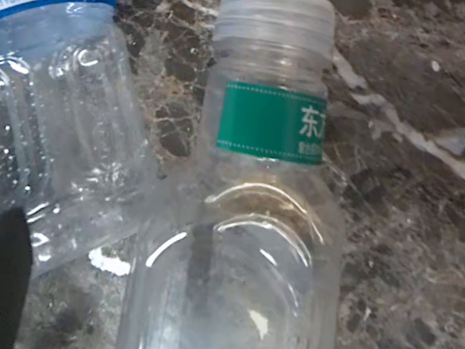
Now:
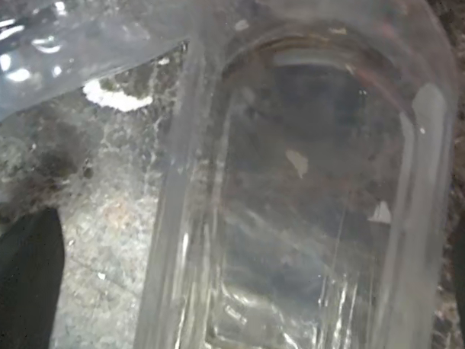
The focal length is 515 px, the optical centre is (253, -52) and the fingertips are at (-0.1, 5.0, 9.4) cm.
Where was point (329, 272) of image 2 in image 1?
out of view
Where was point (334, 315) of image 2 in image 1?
out of view
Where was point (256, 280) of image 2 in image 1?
out of view
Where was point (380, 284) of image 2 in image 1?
out of view
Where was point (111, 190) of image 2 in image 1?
[108, 346]
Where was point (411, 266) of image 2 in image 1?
out of view
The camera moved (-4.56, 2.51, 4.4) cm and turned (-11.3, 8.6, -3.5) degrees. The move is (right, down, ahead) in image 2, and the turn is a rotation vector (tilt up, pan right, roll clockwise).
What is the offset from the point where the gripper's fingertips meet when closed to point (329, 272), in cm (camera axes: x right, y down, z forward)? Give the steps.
Match in image 1: out of view, so can't triangulate
Depth by eye ≈ 9.9 cm
Right of the camera ≈ 1.5 cm
Down from the camera ≈ 5.8 cm
From the fingertips = (right, down, depth) − fingertips = (1.5, 5.8, 9.9) − (-0.1, 5.0, 9.4) = (1.6, 0.8, 0.5) cm
Would closing now pinch that exact spot? yes
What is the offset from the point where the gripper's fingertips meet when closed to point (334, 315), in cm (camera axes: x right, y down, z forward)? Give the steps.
Match in image 1: out of view, so can't triangulate
Depth by eye ≈ 9.7 cm
Right of the camera ≈ 1.5 cm
Down from the camera ≈ 6.5 cm
From the fingertips = (right, down, depth) − fingertips = (1.5, 6.5, 9.7) − (-0.1, 5.0, 9.4) = (1.6, 1.5, 0.3) cm
Would closing now pinch that exact spot? maybe
